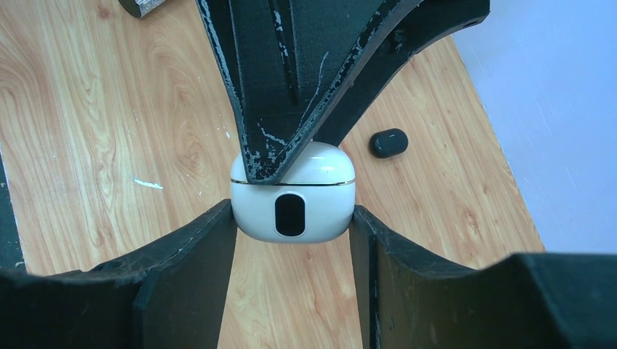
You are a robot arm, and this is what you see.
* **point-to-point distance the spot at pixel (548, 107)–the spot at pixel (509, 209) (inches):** 7
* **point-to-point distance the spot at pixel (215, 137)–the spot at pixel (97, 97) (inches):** 5
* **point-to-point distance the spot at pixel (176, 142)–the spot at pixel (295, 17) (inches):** 12
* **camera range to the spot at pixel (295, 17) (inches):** 4
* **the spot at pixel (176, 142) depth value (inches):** 14
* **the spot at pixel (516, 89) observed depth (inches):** 21
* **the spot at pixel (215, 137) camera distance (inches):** 15
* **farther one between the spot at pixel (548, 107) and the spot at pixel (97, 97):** spot at pixel (548, 107)
